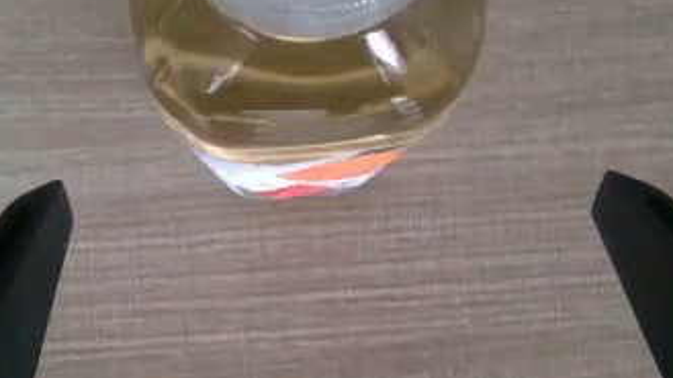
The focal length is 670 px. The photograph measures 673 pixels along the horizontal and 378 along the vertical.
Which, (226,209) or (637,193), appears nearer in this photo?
(637,193)

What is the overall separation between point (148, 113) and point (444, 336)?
14.0cm

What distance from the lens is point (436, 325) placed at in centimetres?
25.1

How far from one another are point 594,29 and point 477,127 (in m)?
0.06

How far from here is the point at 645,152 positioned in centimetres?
26.7

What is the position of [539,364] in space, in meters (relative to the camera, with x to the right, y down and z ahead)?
(0.075, 0.066, 0.253)

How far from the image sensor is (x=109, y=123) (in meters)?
0.25

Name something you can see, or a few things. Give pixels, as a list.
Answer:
- bottle (307, 33)

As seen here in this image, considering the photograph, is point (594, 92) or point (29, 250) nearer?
point (29, 250)

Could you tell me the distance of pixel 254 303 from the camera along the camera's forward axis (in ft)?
0.81

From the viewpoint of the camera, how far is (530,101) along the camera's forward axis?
0.869 ft

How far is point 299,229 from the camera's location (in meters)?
0.25

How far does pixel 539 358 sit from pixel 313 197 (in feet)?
0.34

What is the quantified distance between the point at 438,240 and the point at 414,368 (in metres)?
0.05

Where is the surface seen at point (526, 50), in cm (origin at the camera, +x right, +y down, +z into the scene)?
(7.2, -5.3, 26.7)

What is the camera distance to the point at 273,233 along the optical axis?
0.25 meters

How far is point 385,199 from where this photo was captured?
0.26 metres
